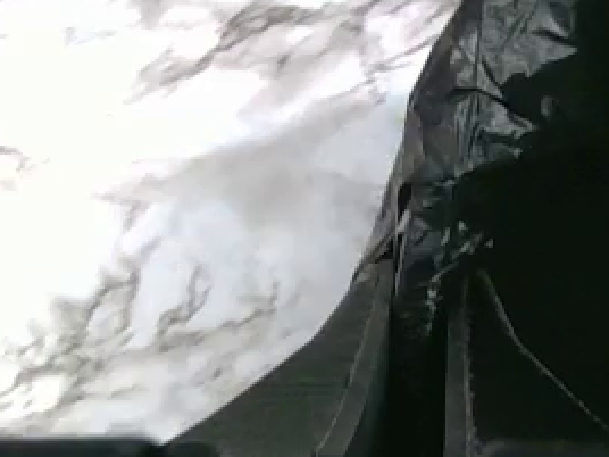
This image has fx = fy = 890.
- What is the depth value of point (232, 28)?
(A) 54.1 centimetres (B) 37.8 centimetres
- B
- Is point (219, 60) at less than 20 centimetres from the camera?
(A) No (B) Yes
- A
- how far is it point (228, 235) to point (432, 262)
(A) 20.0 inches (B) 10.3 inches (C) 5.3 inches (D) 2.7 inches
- B
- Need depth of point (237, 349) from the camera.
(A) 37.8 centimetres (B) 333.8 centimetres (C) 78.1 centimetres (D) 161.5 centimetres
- A
